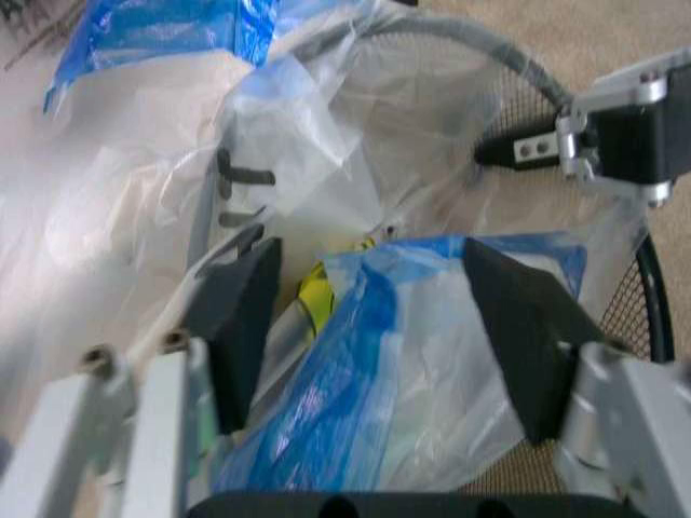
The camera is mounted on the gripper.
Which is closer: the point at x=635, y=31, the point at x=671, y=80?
the point at x=671, y=80
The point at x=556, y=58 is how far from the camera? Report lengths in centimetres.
64.7 cm
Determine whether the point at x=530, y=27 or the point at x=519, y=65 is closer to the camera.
the point at x=519, y=65
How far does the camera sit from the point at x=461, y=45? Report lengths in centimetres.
20.9 cm
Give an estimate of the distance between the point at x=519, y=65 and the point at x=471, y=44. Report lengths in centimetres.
3.0 cm
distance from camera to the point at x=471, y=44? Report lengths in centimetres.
20.9 cm
